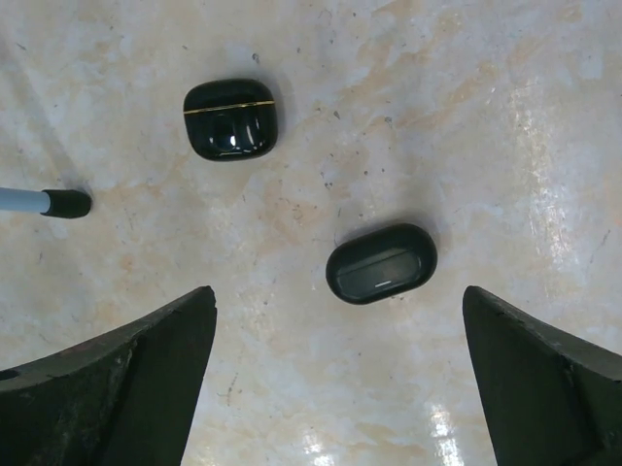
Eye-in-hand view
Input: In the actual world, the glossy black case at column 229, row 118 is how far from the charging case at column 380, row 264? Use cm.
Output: 11.5
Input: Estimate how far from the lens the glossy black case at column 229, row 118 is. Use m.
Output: 0.234
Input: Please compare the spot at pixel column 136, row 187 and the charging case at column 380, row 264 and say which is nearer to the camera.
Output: charging case at column 380, row 264
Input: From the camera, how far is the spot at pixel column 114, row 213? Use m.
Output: 0.300
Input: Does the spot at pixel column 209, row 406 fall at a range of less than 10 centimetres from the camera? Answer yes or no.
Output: no
